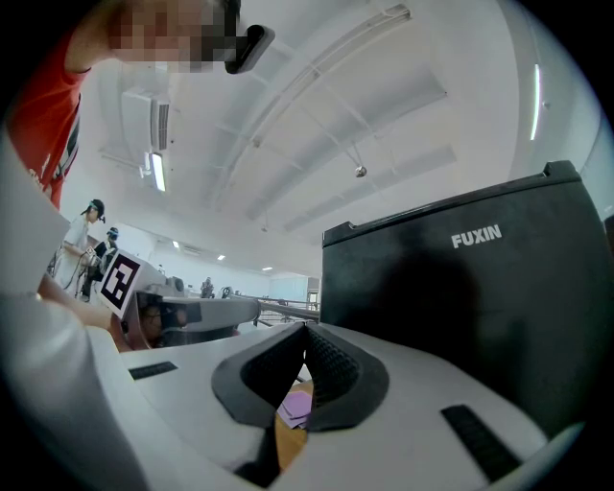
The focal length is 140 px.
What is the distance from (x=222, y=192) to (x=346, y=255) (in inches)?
160.32

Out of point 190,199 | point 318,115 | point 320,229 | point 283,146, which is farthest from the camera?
point 320,229

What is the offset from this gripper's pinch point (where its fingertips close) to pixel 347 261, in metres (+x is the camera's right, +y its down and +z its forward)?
(0.059, -0.035, 0.075)

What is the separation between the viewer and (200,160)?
2437 mm

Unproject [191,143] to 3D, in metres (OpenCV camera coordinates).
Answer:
(-2.252, -2.024, 2.011)

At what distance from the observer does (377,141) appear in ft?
6.225

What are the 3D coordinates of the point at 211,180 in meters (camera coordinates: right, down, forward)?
(-2.375, -1.652, 3.046)

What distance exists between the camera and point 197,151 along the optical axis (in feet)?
7.228

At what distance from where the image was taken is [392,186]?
3.052 meters

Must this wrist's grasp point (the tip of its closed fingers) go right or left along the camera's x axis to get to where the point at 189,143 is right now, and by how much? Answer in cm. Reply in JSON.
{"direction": "left", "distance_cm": 228.8}

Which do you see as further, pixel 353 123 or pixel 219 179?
pixel 219 179

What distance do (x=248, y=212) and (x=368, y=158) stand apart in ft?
12.437

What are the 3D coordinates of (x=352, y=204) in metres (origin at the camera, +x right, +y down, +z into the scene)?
(1.293, -1.203, 3.928)

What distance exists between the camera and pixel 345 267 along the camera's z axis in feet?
0.597

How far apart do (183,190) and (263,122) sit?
10.480 ft

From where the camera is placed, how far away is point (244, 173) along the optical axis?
2.969 metres

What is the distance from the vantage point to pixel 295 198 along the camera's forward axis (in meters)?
3.927

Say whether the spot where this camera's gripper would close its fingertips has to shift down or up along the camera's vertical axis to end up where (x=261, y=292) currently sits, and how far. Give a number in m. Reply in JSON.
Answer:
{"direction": "down", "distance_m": 2.013}

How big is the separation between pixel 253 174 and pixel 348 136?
2.168 metres

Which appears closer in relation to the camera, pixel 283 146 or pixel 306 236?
pixel 283 146

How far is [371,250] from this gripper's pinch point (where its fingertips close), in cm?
11.3

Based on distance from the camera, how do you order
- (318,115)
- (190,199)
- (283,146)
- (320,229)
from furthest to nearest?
(320,229) > (190,199) > (283,146) > (318,115)

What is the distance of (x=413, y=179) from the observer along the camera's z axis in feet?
8.980

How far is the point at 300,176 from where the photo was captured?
3056 millimetres

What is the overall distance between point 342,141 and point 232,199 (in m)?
3.284

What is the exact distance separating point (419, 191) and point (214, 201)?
5.569 meters
